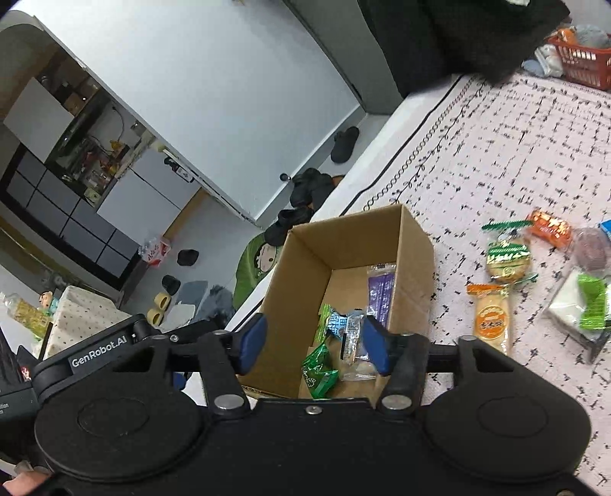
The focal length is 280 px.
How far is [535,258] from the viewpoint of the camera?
0.228m

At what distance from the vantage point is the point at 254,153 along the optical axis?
4.268 ft

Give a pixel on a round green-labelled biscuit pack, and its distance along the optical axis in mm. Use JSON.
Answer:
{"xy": [508, 258], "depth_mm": 232}

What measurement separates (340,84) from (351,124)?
248 millimetres

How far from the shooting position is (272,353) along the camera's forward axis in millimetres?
298

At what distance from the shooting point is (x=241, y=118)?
47.25 inches

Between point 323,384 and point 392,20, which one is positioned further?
point 392,20

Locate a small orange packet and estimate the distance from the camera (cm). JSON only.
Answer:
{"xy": [550, 227], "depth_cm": 21.1}

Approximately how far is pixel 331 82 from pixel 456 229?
138.2 cm

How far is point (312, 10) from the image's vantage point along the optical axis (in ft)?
3.316

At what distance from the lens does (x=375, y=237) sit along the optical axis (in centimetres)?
30.9

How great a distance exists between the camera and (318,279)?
0.375 m

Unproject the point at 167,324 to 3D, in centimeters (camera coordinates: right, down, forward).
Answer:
(-89.1, 44.2, 153.3)

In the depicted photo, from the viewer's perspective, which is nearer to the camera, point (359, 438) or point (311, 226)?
point (359, 438)

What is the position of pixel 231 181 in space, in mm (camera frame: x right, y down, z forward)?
(-392, -334, 1296)

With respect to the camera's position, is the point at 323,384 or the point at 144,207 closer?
the point at 323,384

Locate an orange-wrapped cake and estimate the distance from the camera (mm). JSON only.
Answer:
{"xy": [493, 317], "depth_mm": 202}

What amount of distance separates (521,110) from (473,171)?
0.155 meters

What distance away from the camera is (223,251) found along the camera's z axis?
63.19 inches

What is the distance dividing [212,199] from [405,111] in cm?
196.6
